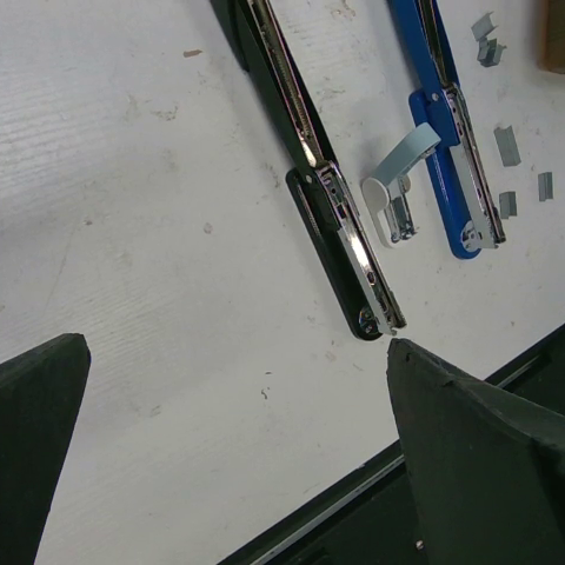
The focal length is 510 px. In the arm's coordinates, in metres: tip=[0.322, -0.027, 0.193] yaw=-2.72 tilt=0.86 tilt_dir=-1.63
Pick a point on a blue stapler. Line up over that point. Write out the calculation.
Blue stapler: pixel (473, 224)
Going straight down, the gripper lands at: (104, 274)
Offset right in the image ~ 0.307 m
Offset up in the image ~ 0.030 m
Image right, in the arm's axes = (cos(yaw), sin(yaw)) = (cos(-2.72), sin(-2.72)) = (-0.912, -0.409)
Image up, in the arm's axes = (-sin(yaw), cos(yaw)) = (0.409, -0.912)
Move = offset right * image right + offset up * image up = 0.307 * (-0.912, -0.409) + 0.030 * (0.409, -0.912) = (-0.268, -0.153) m
Goal = tip + move = (0.322, -0.027) + (-0.268, -0.153) = (0.054, -0.180) m
Length of the move = sqrt((-0.268)**2 + (-0.153)**2) = 0.309 m
Lined up already (within 0.02 m)? 0.309 >= 0.02, so no
